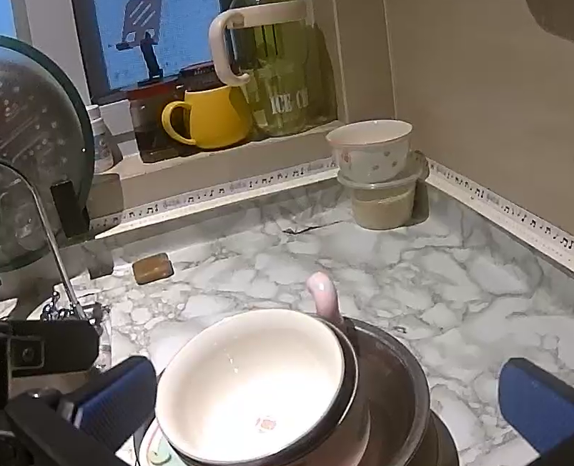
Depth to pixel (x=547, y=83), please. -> Roughly 0.431 m
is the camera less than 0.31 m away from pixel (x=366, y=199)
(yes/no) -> No
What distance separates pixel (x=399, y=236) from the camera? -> Roughly 0.672 m
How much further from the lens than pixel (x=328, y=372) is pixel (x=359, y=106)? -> Roughly 0.445 m
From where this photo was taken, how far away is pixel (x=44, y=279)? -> Roughly 0.688 m
